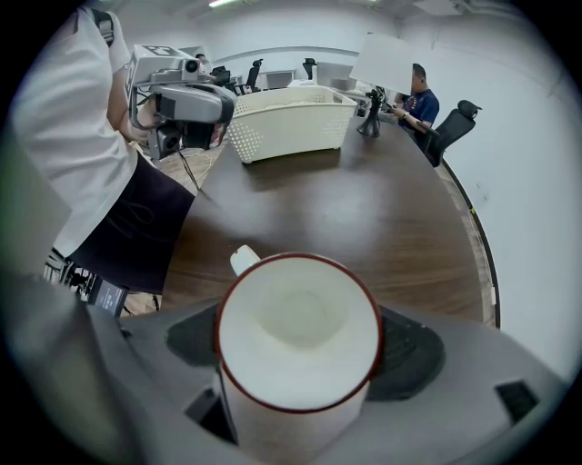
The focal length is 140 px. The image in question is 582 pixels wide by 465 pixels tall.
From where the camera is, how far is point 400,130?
492 mm

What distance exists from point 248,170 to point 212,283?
300mm

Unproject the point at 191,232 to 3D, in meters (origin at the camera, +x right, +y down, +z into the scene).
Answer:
(-0.248, 0.004, 0.272)

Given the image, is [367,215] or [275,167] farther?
[275,167]

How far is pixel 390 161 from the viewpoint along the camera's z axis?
1.194ft

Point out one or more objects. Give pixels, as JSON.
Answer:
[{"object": "red-rimmed white cup", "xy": [298, 336]}]

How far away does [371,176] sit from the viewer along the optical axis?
0.329 metres

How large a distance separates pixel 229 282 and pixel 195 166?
2.128 meters

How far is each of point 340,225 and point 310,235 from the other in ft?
0.213

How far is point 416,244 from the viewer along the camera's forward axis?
0.242 metres

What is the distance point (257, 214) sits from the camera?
0.935 feet

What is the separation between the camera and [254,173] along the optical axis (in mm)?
344

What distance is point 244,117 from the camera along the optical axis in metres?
0.252

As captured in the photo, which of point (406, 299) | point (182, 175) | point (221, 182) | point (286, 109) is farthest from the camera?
point (182, 175)

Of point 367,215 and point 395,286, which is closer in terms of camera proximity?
point 395,286

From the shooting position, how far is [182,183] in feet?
4.627

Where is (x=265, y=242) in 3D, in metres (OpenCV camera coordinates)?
(-0.063, 0.023, 0.257)

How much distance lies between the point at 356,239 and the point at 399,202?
0.166 metres
